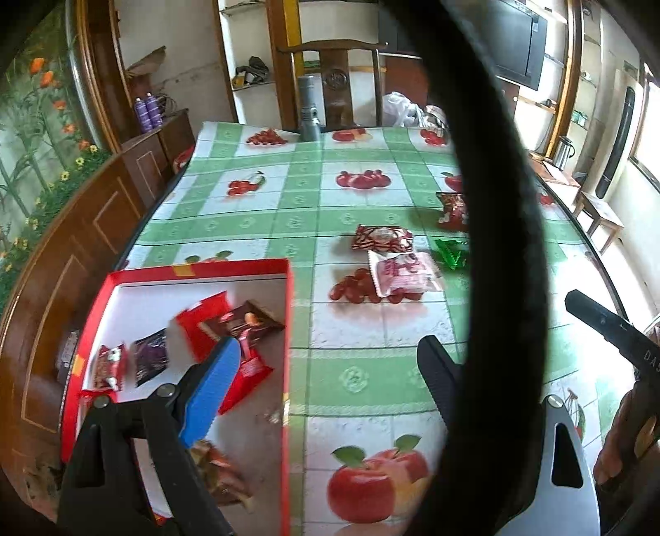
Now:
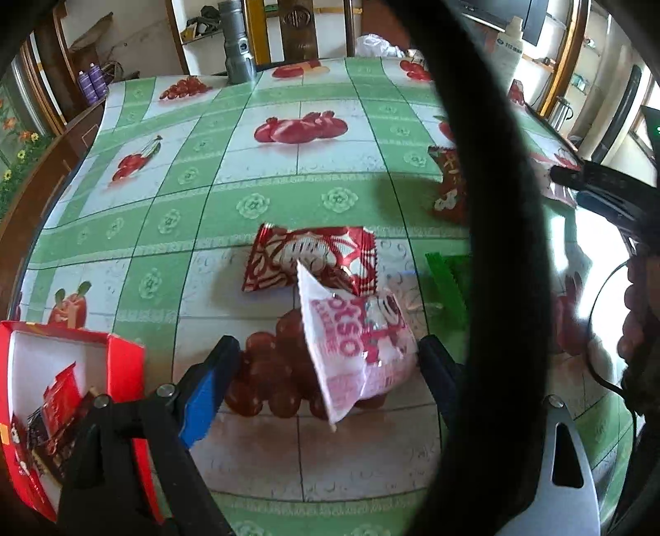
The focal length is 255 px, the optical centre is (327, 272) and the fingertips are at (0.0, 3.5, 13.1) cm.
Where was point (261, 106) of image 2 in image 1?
[334, 162]
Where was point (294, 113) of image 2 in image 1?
[357, 169]
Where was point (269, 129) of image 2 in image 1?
[344, 178]
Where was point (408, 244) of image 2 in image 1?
[426, 238]
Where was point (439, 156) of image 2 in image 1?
[441, 196]
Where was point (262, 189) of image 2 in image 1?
[351, 211]
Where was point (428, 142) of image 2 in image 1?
[437, 189]
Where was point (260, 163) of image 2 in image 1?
[345, 198]
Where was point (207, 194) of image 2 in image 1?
[317, 211]
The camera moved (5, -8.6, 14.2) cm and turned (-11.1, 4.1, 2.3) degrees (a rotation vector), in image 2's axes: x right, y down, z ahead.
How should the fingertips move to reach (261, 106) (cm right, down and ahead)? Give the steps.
In image 1: (334, 162)
Lens distortion: too large to triangulate
Depth ≈ 24.3 cm
Right of the camera ≈ -7.7 cm
Down from the camera ≈ -19.3 cm
From the fingertips = (right, down, depth) - fingertips = (-7.7, -19.3, 24.3) - (0.0, 3.5, 13.1) = (-7.7, -22.8, 11.2) cm
Between the fingers? no
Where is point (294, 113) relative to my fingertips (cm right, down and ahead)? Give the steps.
In image 1: (357, 169)
Lens distortion: too large to triangulate
Depth ≈ 22.8 cm
Right of the camera ≈ -3.4 cm
Down from the camera ≈ -16.7 cm
From the fingertips = (right, down, depth) - fingertips = (-3.4, -16.7, 22.8) - (0.0, 3.5, 13.1) = (-3.4, -20.2, 9.7) cm
Between the fingers? no
